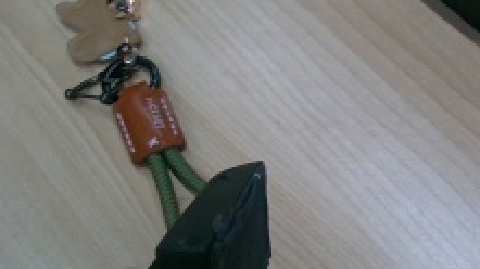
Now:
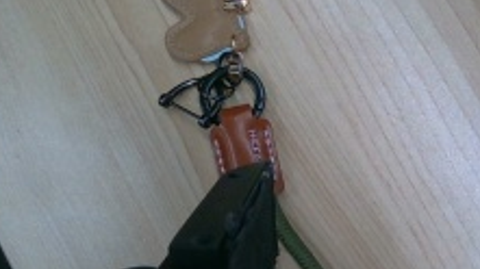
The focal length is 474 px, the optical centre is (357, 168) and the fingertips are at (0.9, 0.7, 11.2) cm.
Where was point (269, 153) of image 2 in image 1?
[167, 115]
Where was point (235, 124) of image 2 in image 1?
[134, 98]
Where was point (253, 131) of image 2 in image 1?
[149, 98]
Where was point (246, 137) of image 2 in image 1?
[144, 105]
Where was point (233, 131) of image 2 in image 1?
[132, 103]
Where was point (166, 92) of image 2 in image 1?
[71, 87]
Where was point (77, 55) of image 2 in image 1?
out of view
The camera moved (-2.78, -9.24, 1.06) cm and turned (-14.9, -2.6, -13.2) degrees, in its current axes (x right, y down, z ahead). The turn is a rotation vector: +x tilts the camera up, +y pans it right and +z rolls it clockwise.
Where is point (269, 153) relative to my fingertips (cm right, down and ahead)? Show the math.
Match in image 1: (167, 115)
Lens distortion: small
Without the rotation = (167, 115) rotated by (14.9, 2.6, 13.2) degrees = (211, -57)
Shift in y = -57 - 153 = -210 px
Pixels from centre = -57 - 168 = -225 px
Depth = (focal length * move down - pixels from centre * move ahead) / shift = (474 * (-9.24) - (-225) * 1.06) / (-210) = (-4379.76 - (-238.5)) / (-210) = -4141.26 / (-210) = 19.7 cm
Right of the camera = (x - centre x) * depth / focal length = (269 - 357) * 19.7 / 474 = -3.7 cm
Down from the camera = (y - centre y) * depth / focal length = (153 - 168) * 19.7 / 474 = -0.6 cm
Offset = (right, down, depth) - fingertips = (-3.7, -0.6, 19.7) - (0.9, 0.7, 11.2) = (-4.6, -1.3, 8.5) cm
Between the fingers? no
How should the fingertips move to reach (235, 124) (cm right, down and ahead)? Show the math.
Match in image 1: (134, 98)
Lens distortion: small
Without the rotation = (134, 98) rotated by (14.9, 2.6, 13.2) degrees = (179, -84)
Shift in y = -84 - 124 = -208 px
Pixels from centre = -84 - 168 = -252 px
Depth = (focal length * move down - pixels from centre * move ahead) / shift = (474 * (-9.24) - (-252) * 1.06) / (-208) = (-4379.76 - (-267.12)) / (-208) = -4112.64 / (-208) = 19.8 cm
Right of the camera = (x - centre x) * depth / focal length = (235 - 357) * 19.8 / 474 = -5.1 cm
Down from the camera = (y - centre y) * depth / focal length = (124 - 168) * 19.8 / 474 = -1.8 cm
Offset = (right, down, depth) - fingertips = (-5.1, -1.8, 19.8) - (0.9, 0.7, 11.2) = (-6.0, -2.5, 8.6) cm
Between the fingers? no
